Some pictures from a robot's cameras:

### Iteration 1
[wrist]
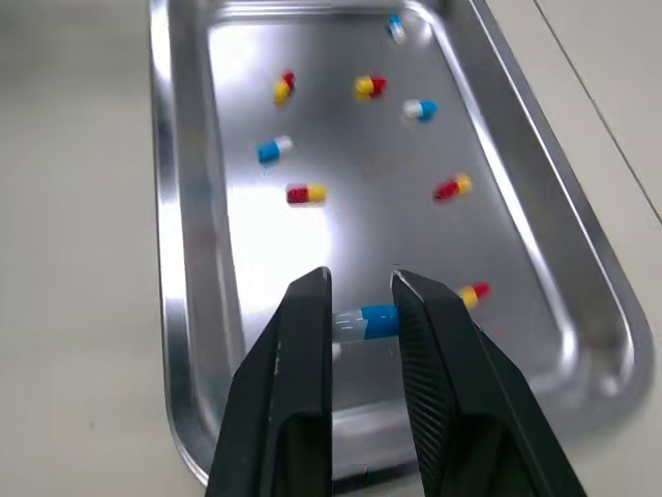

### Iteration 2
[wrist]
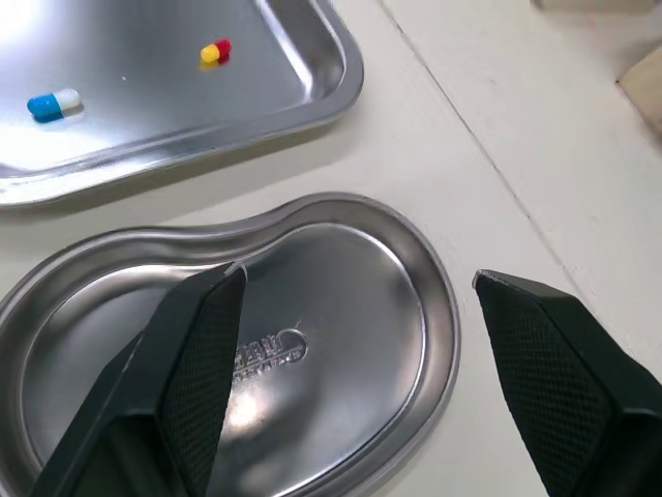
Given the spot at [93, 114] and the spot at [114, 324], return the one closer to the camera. The spot at [114, 324].
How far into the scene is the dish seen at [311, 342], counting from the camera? 17.2 centimetres.
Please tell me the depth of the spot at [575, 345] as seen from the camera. 6.5 centimetres.
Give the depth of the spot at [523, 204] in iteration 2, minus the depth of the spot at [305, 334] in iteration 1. 17.8 centimetres.
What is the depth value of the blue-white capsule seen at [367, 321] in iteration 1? 9.3 centimetres.
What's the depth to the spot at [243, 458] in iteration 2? 14.7 centimetres.
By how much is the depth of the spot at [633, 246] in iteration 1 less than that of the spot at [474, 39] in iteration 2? 7.4 centimetres.
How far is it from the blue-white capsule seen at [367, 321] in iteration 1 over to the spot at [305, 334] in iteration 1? 2.6 centimetres.
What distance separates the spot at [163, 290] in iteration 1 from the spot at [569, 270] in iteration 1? 20.0 centimetres.
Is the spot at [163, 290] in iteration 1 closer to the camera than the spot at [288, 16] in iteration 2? Yes.
